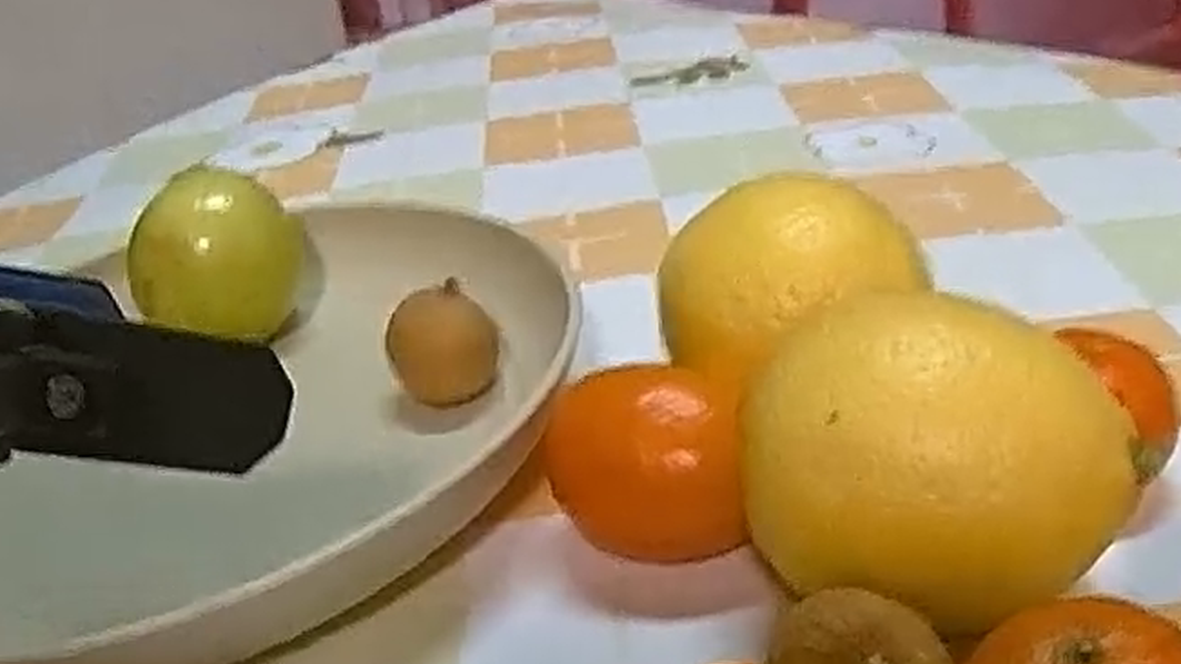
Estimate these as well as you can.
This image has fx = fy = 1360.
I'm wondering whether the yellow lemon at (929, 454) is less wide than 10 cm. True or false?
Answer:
True
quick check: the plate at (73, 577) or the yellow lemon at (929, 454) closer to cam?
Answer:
The yellow lemon is in front.
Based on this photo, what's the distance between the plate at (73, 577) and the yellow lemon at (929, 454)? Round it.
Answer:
Somewhere around 18 cm.
